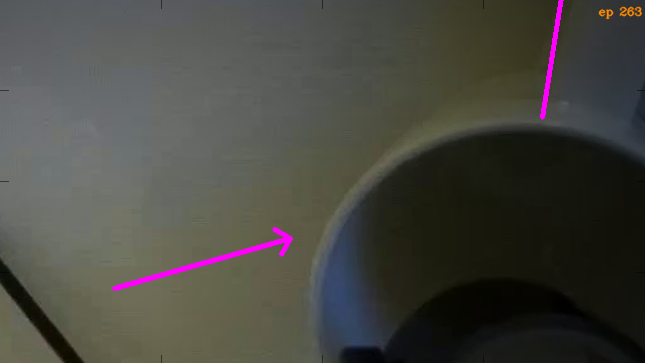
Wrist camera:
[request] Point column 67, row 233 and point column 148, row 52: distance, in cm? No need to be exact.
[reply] 8 cm
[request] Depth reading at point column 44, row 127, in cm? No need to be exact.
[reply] 32 cm
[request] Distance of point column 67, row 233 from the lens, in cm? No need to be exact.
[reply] 33 cm
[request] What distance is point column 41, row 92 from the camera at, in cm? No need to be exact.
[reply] 31 cm
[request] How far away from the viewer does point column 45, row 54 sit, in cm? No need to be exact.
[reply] 31 cm
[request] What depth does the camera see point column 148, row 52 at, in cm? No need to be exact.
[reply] 30 cm
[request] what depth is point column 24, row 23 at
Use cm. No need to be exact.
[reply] 31 cm
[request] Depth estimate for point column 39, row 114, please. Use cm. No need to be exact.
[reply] 32 cm
